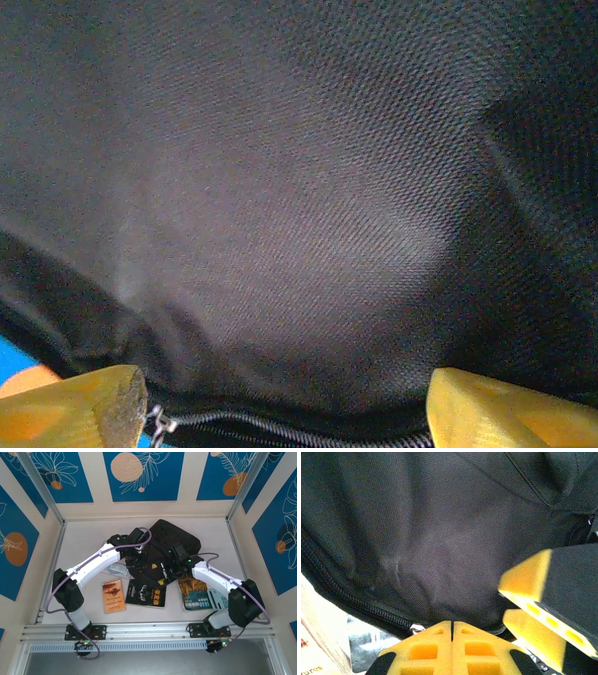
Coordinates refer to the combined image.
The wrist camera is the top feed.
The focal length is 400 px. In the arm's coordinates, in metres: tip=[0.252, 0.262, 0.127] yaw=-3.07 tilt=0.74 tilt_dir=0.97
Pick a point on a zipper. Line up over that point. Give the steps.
Zipper: pixel (294, 433)
Going straight down, the gripper lands at: (325, 314)
Gap right in the image ≈ 0.006 m (as if seen from straight overhead; perspective puts the point's pixel left of the landing spot)
Gap up in the image ≈ -0.031 m
Image right, in the arm's axes = (cos(yaw), sin(yaw)) = (cos(-3.07), sin(-3.07)) = (-0.997, -0.072)
Image up, in the arm's axes = (-sin(yaw), cos(yaw)) = (0.072, -0.997)
Move = gap right · image right + gap up · image up = 0.006 · (-0.997, -0.072) + (-0.031) · (0.072, -0.997) = (-0.008, 0.030) m
New position = tip + move = (0.252, 0.262) + (-0.008, 0.030) = (0.244, 0.292) m
Length of the move = √((-0.008)² + 0.030²) = 0.031 m
Lined up to begin with (within 0.02 m)? 0.031 ≥ 0.02, so no
